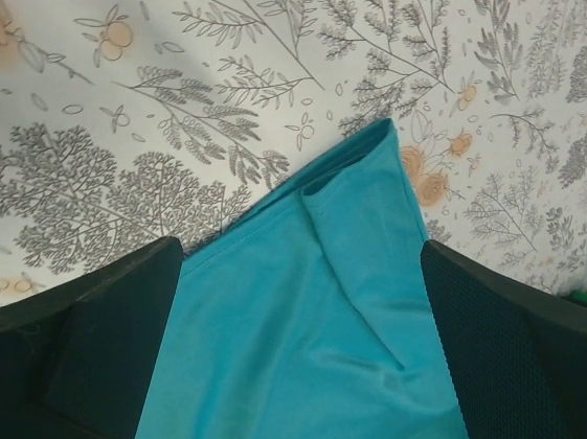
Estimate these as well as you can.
<question>how far in front of the tool tip is the teal cloth at (301, 340), along the approach
Round it.</question>
<answer>approx. 3 cm</answer>
